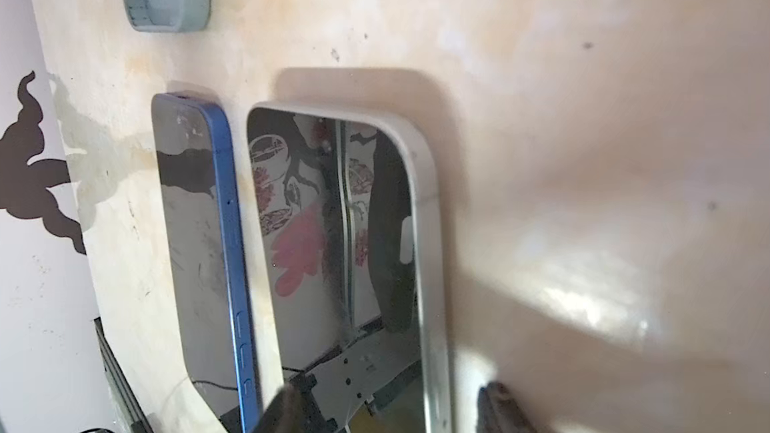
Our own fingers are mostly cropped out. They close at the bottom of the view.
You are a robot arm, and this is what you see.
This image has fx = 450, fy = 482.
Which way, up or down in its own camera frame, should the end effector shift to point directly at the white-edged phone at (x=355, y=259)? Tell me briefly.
Direction: up.

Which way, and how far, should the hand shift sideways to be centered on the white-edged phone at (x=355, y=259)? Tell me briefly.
Something like 0.007 meters to the left.

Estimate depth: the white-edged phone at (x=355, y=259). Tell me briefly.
0.115 meters or so.

